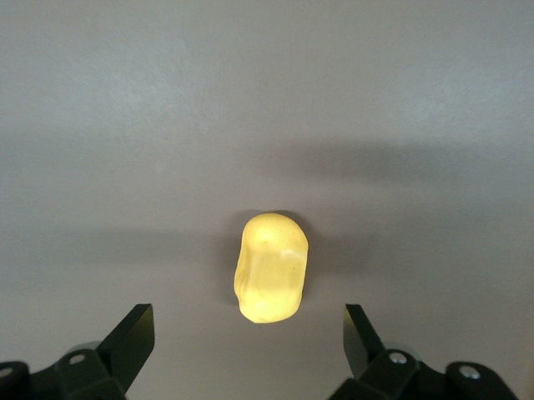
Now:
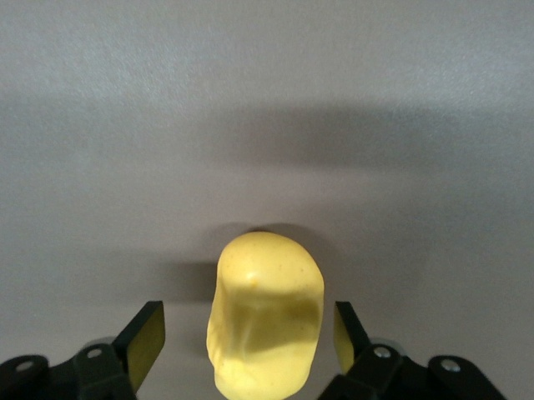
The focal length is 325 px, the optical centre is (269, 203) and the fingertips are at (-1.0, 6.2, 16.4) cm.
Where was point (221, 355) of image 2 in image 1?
[245, 286]
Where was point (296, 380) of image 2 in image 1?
[291, 303]
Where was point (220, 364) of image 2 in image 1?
[244, 292]
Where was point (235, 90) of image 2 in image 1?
[255, 128]
